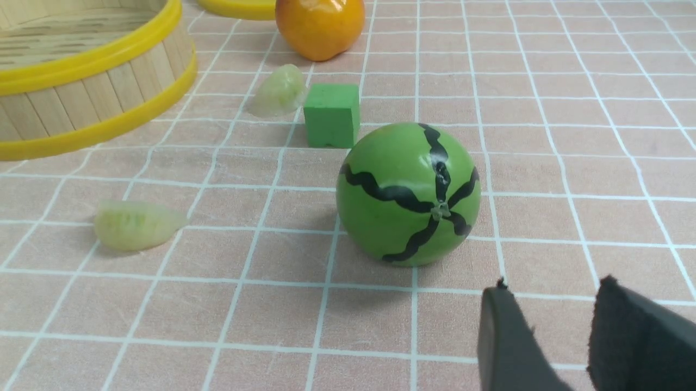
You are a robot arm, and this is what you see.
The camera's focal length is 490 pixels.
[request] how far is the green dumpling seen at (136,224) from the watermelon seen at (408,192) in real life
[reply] Around 169mm
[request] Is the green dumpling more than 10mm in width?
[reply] Yes
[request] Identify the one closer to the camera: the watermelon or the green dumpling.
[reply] The watermelon
